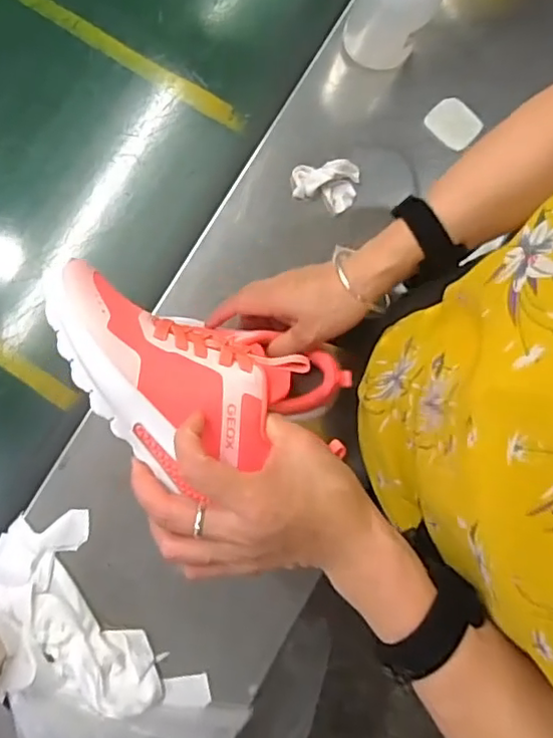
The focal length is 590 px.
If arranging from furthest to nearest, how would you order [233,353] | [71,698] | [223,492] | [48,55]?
[48,55]
[71,698]
[233,353]
[223,492]

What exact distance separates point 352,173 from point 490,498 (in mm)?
400

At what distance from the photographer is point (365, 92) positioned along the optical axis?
634 mm

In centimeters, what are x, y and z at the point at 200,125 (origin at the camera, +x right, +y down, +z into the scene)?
(-8.7, -27.8, 62.5)

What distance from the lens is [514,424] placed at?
278 mm

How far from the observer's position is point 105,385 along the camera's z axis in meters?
0.36

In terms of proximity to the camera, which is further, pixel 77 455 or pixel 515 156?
pixel 77 455

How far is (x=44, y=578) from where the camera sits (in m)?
0.56

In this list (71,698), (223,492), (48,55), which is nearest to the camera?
(223,492)

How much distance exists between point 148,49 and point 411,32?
12.89 inches

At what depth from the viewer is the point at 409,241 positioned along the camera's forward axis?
45.6 centimetres

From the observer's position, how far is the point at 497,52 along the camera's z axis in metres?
0.64

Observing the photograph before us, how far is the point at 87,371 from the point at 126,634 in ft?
1.05

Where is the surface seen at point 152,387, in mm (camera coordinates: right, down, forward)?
(-81, 9, 373)

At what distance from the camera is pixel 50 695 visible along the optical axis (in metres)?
0.55

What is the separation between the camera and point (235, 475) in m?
0.35

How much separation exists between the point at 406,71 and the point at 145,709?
67.7 cm

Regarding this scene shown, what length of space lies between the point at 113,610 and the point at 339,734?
93.0cm

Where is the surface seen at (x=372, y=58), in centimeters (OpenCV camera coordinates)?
(10.4, -34.2, 62.1)

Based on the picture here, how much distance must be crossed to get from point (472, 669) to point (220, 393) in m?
0.20

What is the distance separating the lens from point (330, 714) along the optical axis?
132.9 cm

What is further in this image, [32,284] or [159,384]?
[32,284]
